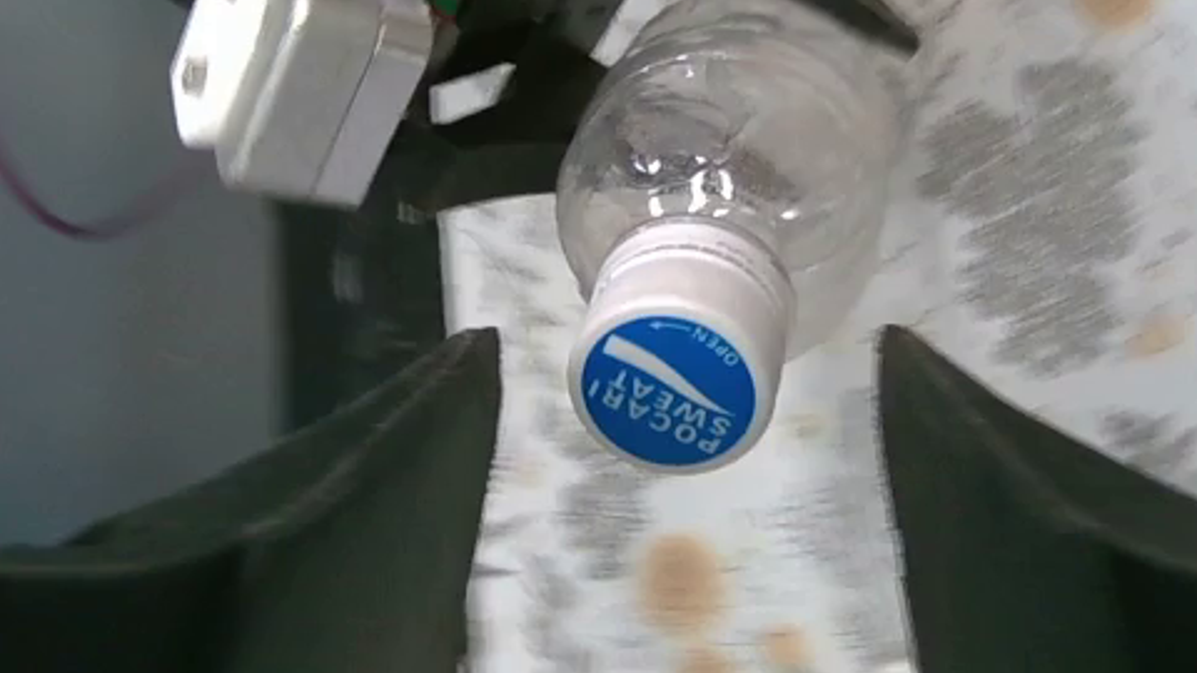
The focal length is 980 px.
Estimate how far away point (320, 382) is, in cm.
54.2
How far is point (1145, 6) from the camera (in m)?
0.397
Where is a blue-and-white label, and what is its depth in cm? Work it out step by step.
Position in the image: (664, 387)
Endpoints: (582, 392), (754, 392)
Apparent span = 754 - 582 = 172 px
Actual span: about 2.4 cm
Depth = focal length * actual span / apparent span = 980 * 2.4 / 172 = 13.7 cm
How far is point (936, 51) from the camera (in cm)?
43.1
